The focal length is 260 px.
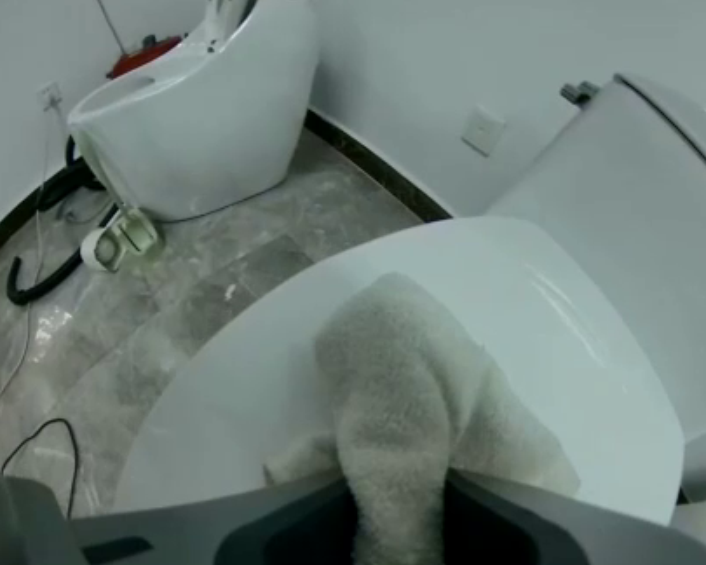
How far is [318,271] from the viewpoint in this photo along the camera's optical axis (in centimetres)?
16.9

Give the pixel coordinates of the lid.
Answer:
(260, 365)

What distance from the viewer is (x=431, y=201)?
2.619 ft

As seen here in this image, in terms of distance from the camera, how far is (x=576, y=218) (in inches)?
8.92

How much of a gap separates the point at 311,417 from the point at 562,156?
1.094 ft

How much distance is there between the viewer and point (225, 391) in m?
0.131

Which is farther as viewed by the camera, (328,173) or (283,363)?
(328,173)

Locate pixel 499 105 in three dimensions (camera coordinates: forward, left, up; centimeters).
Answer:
(50.1, -30.2, 41.6)

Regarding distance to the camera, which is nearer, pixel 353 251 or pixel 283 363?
pixel 283 363

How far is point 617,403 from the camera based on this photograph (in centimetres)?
11.7

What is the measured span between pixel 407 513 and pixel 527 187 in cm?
33.1

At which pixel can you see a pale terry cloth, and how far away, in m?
(396, 417), 0.088 m

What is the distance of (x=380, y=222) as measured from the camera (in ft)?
2.801

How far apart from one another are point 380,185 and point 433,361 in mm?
938

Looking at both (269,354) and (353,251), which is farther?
(353,251)

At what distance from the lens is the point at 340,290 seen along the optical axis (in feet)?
0.535

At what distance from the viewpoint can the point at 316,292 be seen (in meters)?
0.162

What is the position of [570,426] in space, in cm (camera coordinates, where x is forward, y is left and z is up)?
(11.2, -13.5, -8.6)

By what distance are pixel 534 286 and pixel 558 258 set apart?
0.049 m
